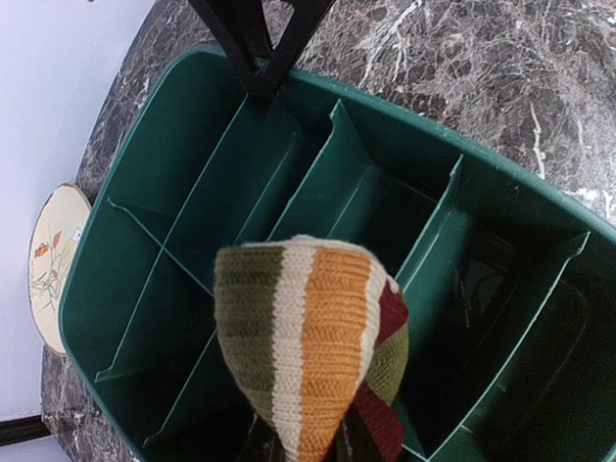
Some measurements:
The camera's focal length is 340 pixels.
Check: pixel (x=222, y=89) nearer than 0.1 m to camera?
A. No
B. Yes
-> A.
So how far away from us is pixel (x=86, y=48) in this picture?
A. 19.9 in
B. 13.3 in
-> B.
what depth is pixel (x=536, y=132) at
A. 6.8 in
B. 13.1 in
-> A.
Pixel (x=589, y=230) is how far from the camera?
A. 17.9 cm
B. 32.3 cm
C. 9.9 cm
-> C.
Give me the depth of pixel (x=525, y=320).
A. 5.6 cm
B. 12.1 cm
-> B.
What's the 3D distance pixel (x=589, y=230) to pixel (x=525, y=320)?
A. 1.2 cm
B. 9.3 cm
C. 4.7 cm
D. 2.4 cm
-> C.
